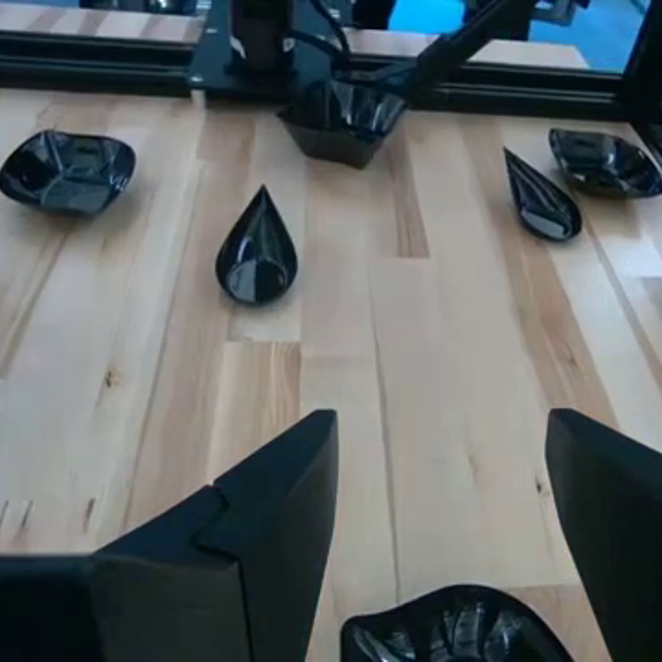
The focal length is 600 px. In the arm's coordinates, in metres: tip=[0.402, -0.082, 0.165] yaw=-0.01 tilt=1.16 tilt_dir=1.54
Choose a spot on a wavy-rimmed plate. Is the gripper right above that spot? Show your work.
Wavy-rimmed plate: at (456, 631)
Where the gripper would land: below the picture
Offset right in the picture: about 0.022 m
Offset up in the picture: about 0.019 m
Picture right, in the arm's axes = (cos(yaw), sin(yaw)) = (cos(-0.01), sin(-0.01)) = (1.000, -0.010)
Picture up, in the arm's axes = (-sin(yaw), cos(yaw)) = (0.010, 1.000)
Move = offset right * picture right + offset up * picture up = 0.022 * (1.000, -0.010) + 0.019 * (0.010, 1.000) = (0.022, 0.019) m
Target = tip + move = (0.402, -0.082) + (0.022, 0.019) = (0.424, -0.063) m
Length of the move = sqrt(0.022^2 + 0.019^2) = 0.029 m
Lined up (within 0.02 m)? 0.029 >= 0.02, so no
